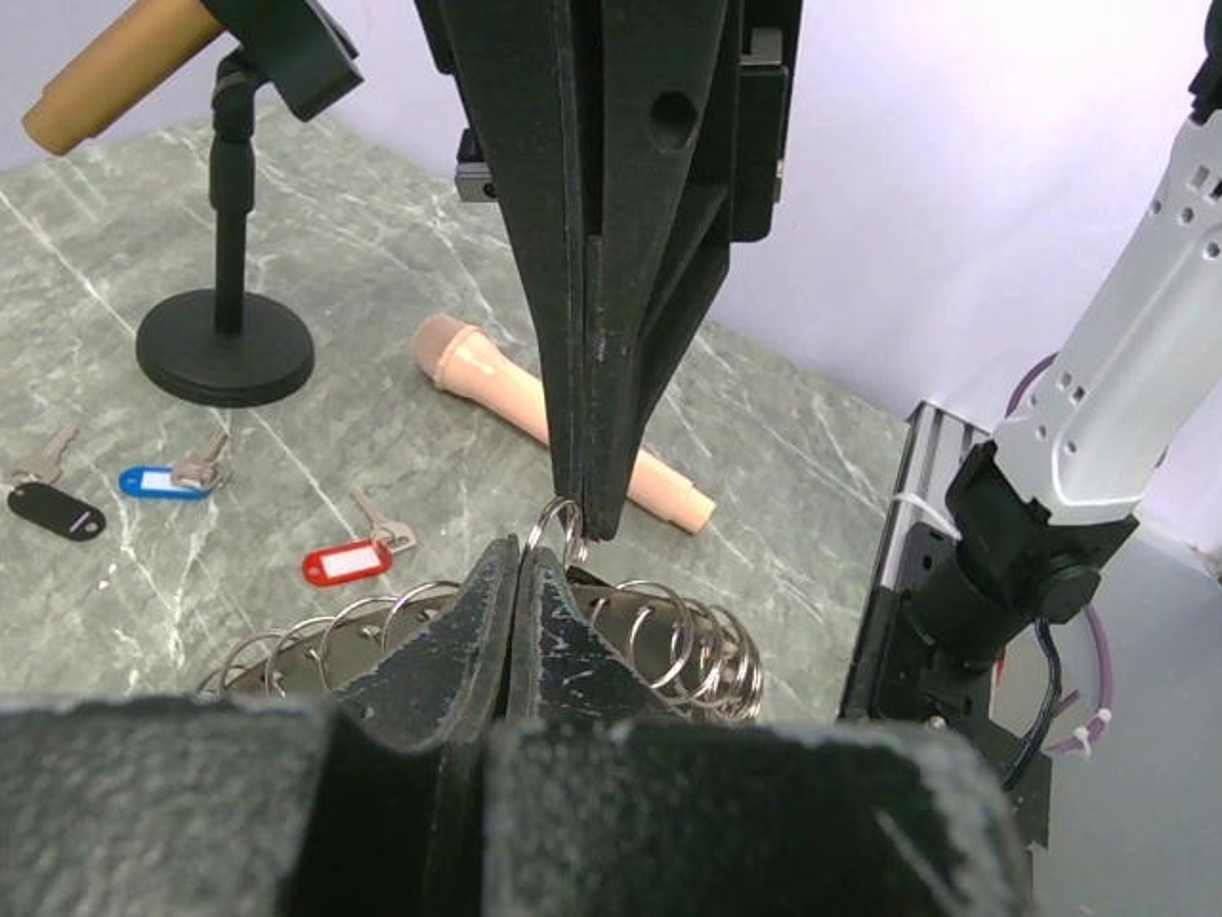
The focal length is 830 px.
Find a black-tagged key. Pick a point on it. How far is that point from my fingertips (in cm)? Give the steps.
Where the fingertips would meet: at (525, 560), depth: about 14.9 cm
Black-tagged key: at (41, 505), depth: about 42.2 cm
Forward = object depth - fingertip depth = 42.2 - 14.9 = 27.3 cm
Right of the fingertips: about -26.1 cm
Down from the fingertips: about 0.4 cm
Straight-line distance = sqrt(forward^2 + right^2 + down^2) = sqrt(27.3^2 + (-26.1)^2 + 0.4^2) = 37.8 cm
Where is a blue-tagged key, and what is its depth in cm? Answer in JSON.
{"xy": [147, 478], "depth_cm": 45.4}
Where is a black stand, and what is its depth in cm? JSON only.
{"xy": [220, 342], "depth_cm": 53.1}
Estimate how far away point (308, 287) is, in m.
0.63
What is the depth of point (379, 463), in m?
0.52
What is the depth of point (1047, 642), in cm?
48.5
